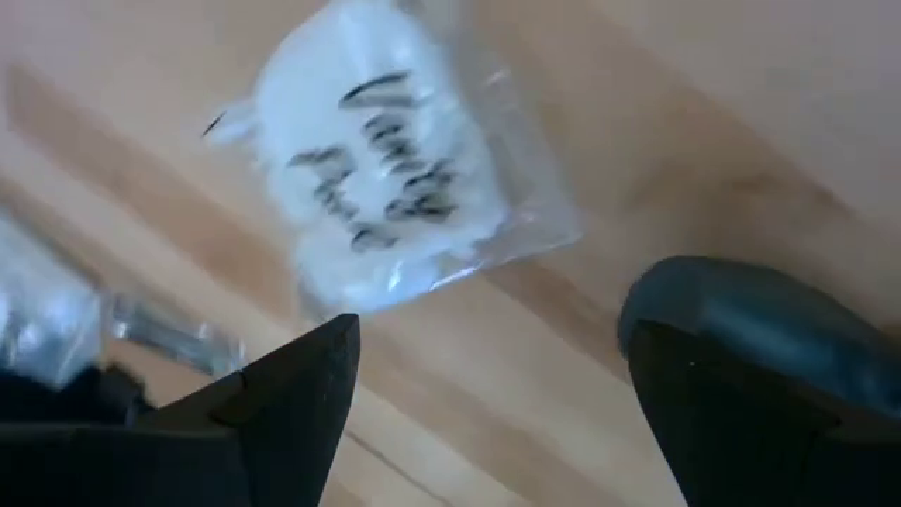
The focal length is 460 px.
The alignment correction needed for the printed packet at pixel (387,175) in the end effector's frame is 3 cm left and 3 cm up.
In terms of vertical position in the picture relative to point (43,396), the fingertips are further up.
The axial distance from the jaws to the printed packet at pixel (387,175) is 3 cm.
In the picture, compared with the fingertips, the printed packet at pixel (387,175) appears higher.
